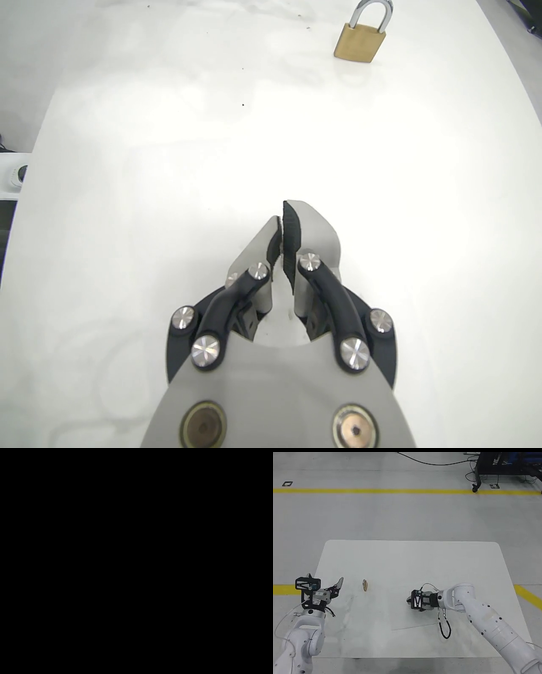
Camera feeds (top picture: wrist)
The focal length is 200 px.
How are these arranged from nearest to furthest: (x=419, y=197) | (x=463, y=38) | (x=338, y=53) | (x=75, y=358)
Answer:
(x=75, y=358) → (x=419, y=197) → (x=338, y=53) → (x=463, y=38)

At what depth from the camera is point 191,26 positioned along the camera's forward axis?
21.0cm

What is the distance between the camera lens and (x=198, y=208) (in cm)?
15.4

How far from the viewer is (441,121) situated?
0.212m

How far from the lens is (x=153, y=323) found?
0.422 ft

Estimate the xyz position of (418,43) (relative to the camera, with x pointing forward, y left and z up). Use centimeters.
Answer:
(24.7, -18.5, 21.8)

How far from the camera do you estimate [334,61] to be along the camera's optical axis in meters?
0.218

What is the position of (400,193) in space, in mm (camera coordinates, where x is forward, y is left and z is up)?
(180, -112, 17)

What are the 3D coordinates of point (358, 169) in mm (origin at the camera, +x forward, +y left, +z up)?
(181, -75, 38)

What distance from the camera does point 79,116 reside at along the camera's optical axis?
165 mm

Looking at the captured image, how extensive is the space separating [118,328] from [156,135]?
148 millimetres

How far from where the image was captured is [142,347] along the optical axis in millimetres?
124

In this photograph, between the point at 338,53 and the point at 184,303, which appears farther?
the point at 338,53

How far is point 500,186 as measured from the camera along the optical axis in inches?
7.78

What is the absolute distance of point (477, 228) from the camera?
18.0 cm

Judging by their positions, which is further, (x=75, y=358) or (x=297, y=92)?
(x=297, y=92)

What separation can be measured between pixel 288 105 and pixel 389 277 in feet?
0.573

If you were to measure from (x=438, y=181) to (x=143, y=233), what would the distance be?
0.853ft

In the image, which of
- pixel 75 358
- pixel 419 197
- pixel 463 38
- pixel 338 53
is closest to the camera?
pixel 75 358

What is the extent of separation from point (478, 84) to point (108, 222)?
43.3 centimetres

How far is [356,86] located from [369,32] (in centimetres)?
5.4

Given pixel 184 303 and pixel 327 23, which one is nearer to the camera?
pixel 184 303

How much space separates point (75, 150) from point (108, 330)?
0.476 feet
